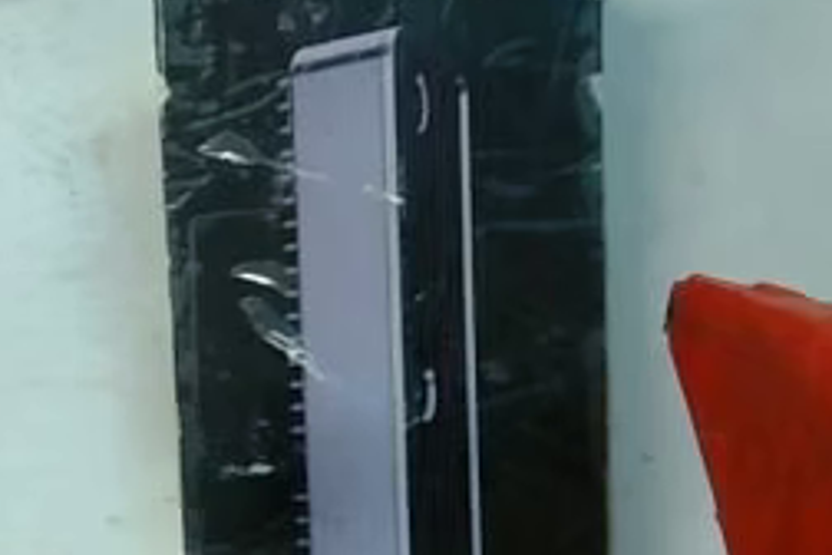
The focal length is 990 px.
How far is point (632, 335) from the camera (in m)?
0.150
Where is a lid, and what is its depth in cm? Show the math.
Pixel: (483, 153)
Opposite edges: (172, 305), (607, 282)
Size in the image = sqrt((607 - 172)^2 + (305 - 282)^2) = 436 px
Physical size: about 5.5 cm
Depth = focal length * physical size / size in the image = 990 * 5.5 / 436 = 12.5 cm
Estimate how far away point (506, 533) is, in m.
0.126
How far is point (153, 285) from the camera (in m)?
0.153
